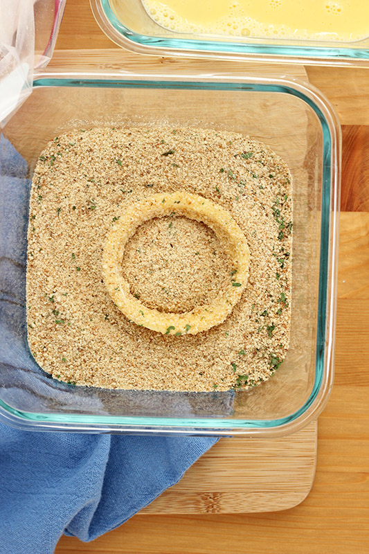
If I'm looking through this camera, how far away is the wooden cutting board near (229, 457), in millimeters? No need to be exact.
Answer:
459 mm.
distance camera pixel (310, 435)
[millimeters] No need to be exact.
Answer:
457 mm.
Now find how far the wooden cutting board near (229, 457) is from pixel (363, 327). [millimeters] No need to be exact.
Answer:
107 mm.
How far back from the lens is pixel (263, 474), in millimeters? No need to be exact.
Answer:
461 mm.
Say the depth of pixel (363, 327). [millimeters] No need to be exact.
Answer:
469 mm.
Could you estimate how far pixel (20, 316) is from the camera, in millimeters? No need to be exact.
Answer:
453 mm.
